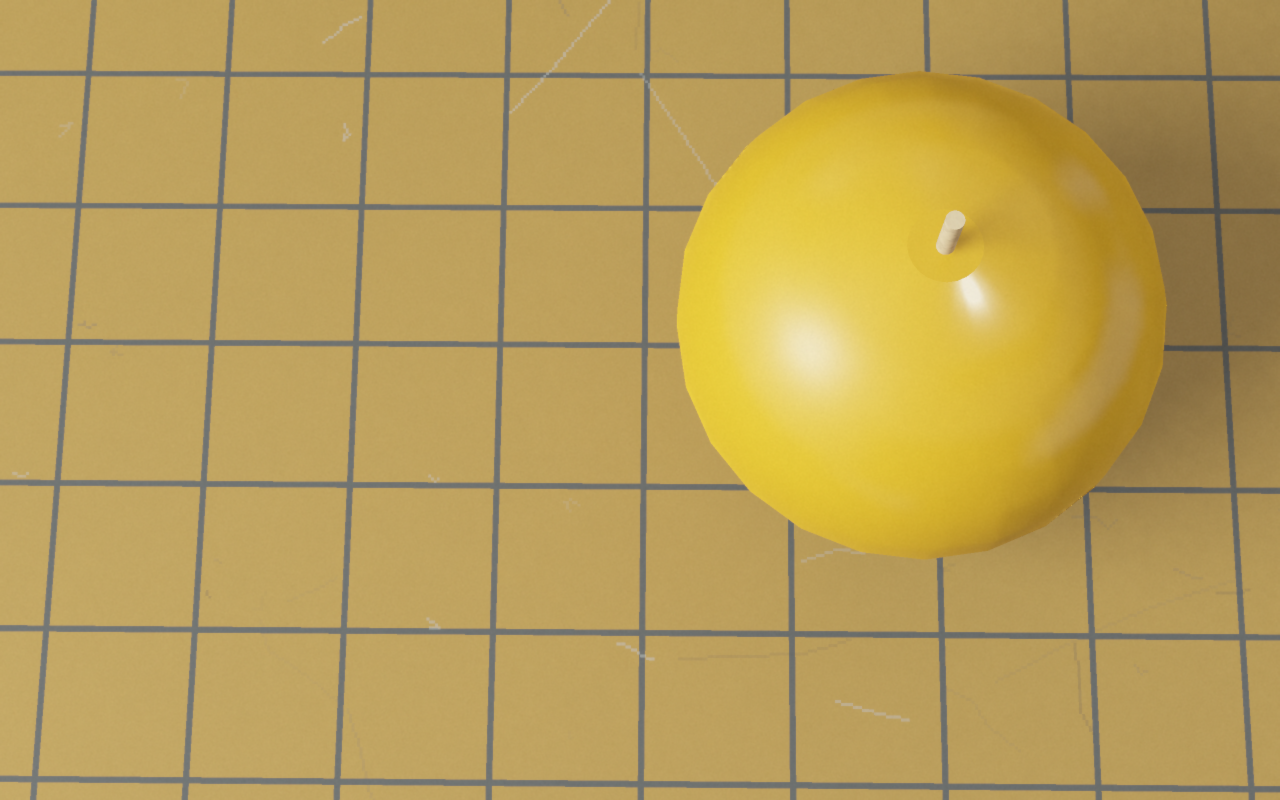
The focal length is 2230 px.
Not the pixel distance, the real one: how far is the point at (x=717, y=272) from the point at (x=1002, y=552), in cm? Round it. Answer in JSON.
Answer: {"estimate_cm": 7}
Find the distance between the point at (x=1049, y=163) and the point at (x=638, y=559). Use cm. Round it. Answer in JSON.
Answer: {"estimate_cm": 9}
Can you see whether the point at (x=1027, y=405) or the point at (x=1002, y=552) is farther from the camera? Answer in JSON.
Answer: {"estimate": "point at (x=1002, y=552)"}
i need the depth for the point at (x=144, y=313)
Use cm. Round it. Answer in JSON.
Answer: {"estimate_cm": 36}
